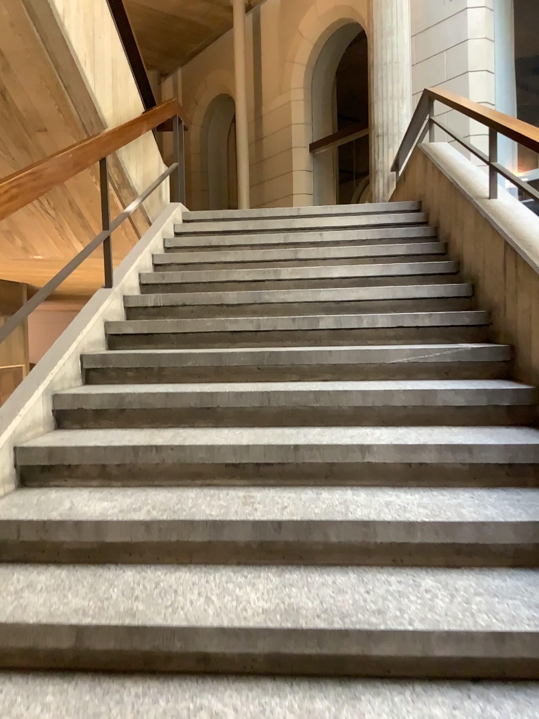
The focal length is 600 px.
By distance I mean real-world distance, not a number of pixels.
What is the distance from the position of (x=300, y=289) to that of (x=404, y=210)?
1.57 meters

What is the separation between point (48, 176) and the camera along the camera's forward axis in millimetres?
2500

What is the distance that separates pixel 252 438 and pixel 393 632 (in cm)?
92

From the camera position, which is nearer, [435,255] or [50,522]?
[50,522]

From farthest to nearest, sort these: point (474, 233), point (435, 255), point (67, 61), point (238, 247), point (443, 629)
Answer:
point (238, 247) > point (435, 255) > point (67, 61) > point (474, 233) > point (443, 629)

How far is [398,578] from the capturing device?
1.65m

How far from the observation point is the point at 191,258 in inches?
156

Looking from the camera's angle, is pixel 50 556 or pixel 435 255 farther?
pixel 435 255

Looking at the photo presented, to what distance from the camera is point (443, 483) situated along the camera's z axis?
2.04m

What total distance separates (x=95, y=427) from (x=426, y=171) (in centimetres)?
298

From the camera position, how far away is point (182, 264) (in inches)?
153

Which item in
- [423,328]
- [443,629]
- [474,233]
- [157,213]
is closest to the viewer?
[443,629]

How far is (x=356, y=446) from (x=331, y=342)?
2.85ft

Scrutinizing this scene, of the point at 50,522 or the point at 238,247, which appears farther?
the point at 238,247

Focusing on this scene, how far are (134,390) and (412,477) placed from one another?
48.1 inches

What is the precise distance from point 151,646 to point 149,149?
161 inches

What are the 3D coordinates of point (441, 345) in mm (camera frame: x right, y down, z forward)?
(791, -28, 2746)

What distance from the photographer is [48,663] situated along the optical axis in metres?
1.54

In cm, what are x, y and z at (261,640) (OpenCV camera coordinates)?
(-2, 69, 144)

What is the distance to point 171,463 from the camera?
2141 millimetres

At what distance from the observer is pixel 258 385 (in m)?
2.61

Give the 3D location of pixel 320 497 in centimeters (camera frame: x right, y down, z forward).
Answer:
(17, 47, 191)

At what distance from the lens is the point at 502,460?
2025 mm
